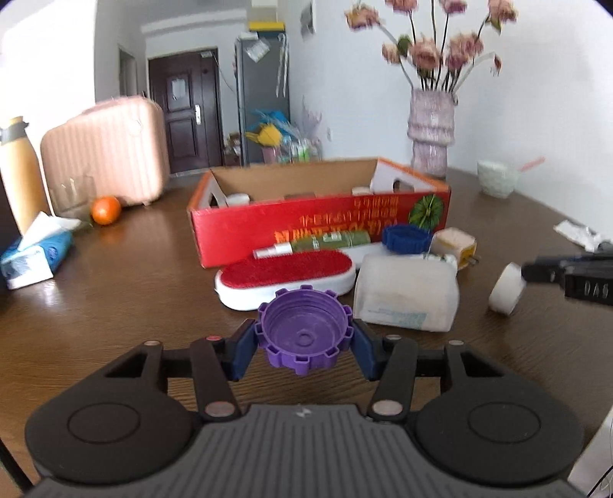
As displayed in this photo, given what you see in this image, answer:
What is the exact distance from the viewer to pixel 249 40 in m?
2.387

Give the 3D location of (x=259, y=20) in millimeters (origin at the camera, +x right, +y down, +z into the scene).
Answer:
(-584, -3011, 2721)

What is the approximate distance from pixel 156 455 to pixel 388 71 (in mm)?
1490

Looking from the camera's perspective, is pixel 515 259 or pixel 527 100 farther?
pixel 527 100

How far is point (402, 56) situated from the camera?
1.773ft

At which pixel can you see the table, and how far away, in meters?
[114,299], 0.266 meters

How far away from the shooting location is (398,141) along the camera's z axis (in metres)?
1.212

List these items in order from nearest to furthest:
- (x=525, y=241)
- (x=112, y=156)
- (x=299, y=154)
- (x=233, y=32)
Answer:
(x=525, y=241) < (x=112, y=156) < (x=299, y=154) < (x=233, y=32)

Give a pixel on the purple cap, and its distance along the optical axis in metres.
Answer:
(304, 332), 0.149 metres

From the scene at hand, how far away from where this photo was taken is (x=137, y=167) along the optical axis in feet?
1.676

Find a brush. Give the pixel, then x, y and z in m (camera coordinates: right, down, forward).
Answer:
(286,277), at (-0.017, 0.019, 0.251)

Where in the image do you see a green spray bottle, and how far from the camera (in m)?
(317, 244), 0.304 m

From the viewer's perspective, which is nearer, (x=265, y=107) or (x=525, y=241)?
(x=525, y=241)

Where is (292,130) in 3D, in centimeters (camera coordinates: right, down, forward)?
(-11.2, -111.5, 238.3)

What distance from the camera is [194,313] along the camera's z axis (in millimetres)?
251

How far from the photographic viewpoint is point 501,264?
12.14 inches

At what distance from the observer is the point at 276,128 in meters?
2.572

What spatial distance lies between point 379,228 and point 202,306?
8.85 inches

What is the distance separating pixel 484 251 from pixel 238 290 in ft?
1.047

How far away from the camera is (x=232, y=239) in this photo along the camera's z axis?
30.8 centimetres

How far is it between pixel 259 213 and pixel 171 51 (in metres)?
4.957
